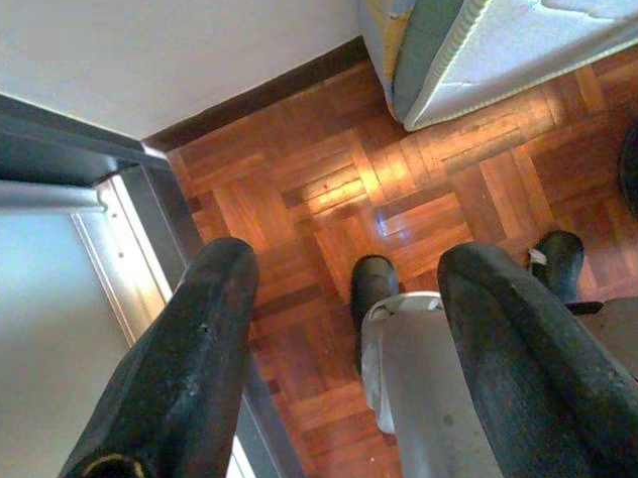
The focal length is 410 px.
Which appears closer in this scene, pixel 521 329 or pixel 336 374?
pixel 521 329

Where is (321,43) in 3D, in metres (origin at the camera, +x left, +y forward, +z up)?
(-0.003, 0.513, 0.245)

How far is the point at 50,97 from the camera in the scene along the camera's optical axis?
36.9 centimetres

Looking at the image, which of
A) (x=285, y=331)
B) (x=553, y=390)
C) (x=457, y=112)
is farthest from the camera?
(x=285, y=331)

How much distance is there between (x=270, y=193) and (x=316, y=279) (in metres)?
0.156

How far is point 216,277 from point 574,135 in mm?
693

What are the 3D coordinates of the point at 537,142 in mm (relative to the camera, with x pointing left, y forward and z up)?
(-331, 618, 146)

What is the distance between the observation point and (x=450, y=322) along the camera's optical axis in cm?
9.9

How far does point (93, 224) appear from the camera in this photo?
0.502 metres

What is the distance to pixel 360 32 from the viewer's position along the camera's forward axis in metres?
0.515

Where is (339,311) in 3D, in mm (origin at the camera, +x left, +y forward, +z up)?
(-33, 660, -116)

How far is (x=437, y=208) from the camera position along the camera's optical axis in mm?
638

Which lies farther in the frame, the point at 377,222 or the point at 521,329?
the point at 377,222

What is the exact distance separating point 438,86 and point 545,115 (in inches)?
13.96

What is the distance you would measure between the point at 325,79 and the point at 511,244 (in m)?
0.382

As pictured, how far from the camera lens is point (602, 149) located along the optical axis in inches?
24.11

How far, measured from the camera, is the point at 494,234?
0.639m

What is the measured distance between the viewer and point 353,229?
0.648 meters

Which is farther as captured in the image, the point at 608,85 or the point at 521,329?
the point at 608,85

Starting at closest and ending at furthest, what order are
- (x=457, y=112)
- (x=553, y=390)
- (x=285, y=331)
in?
(x=553, y=390), (x=457, y=112), (x=285, y=331)

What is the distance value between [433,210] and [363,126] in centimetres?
16.8

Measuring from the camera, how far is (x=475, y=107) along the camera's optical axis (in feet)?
1.903

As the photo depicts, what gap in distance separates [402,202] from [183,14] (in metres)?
0.409
